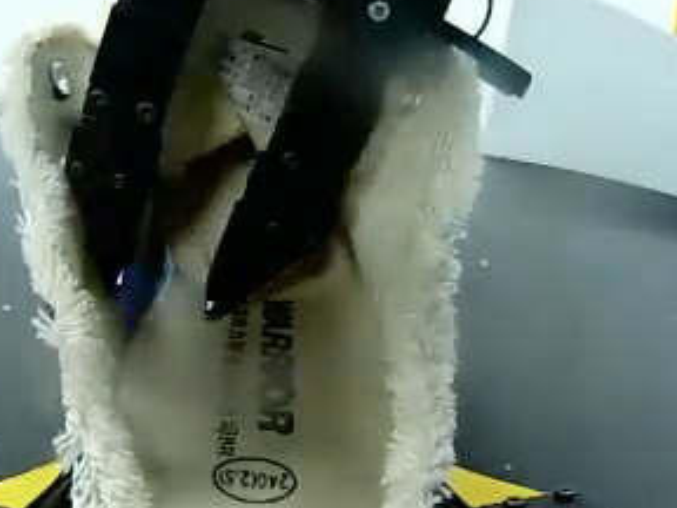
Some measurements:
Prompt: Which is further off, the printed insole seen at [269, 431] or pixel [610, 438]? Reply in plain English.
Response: I think pixel [610, 438].

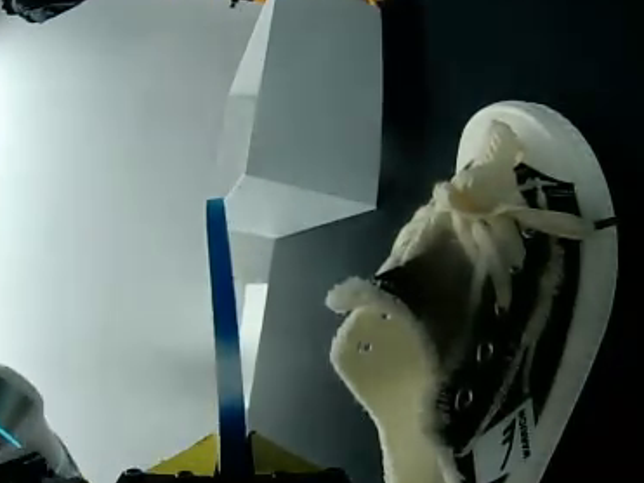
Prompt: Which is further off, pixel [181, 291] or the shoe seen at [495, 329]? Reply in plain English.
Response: I think pixel [181, 291].

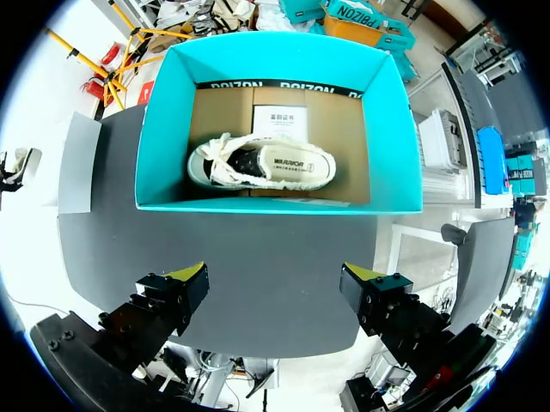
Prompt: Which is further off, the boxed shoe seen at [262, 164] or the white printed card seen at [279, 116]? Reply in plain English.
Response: I think the white printed card.

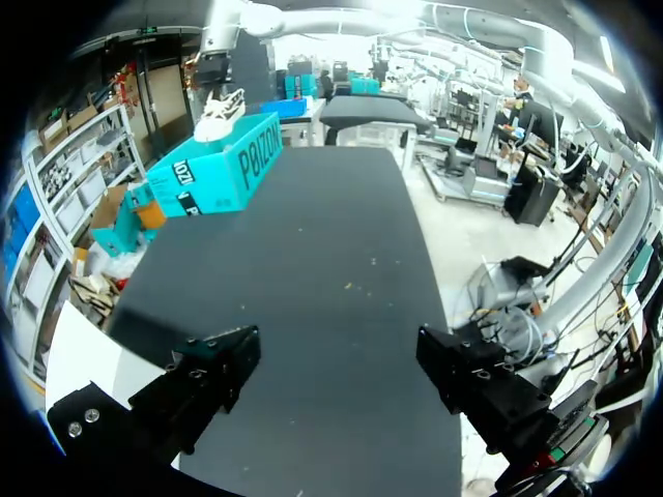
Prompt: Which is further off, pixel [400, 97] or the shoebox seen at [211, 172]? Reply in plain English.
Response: I think pixel [400, 97].

